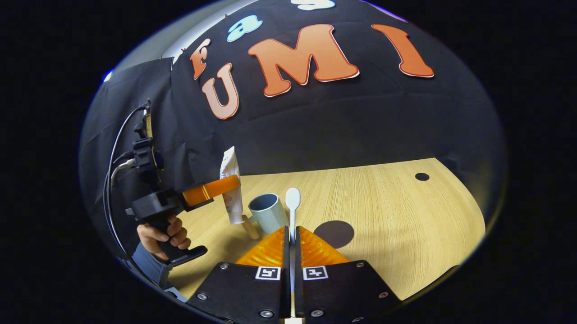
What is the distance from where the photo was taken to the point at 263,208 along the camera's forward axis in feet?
1.20

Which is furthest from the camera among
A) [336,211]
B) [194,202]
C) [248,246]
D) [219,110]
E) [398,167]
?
[219,110]

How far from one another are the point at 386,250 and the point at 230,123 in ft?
2.62

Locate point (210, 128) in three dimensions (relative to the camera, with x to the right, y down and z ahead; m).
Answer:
(-0.455, -0.241, 0.720)

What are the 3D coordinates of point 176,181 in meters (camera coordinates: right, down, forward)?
(-0.834, 0.128, 0.818)

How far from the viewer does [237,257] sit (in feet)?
0.92

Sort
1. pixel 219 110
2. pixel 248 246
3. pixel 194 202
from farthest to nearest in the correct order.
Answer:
pixel 219 110, pixel 248 246, pixel 194 202

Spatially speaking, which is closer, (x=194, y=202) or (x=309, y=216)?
(x=194, y=202)

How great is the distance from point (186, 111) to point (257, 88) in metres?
0.54

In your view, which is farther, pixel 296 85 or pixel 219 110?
pixel 219 110

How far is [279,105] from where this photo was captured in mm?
515

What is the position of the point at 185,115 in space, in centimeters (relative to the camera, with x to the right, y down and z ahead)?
(-65.1, -35.9, 68.1)

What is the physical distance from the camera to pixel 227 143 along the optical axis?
73.6cm

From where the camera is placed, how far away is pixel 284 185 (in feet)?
1.97

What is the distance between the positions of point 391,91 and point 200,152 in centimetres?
99.9

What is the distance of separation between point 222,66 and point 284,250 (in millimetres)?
800

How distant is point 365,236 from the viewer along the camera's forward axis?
251 millimetres

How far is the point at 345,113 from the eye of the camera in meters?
0.44

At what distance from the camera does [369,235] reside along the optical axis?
0.820ft

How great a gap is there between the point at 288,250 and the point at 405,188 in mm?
429

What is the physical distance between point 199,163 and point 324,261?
0.93 m

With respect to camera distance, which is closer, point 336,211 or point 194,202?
point 194,202

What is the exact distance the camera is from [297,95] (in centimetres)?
46.4
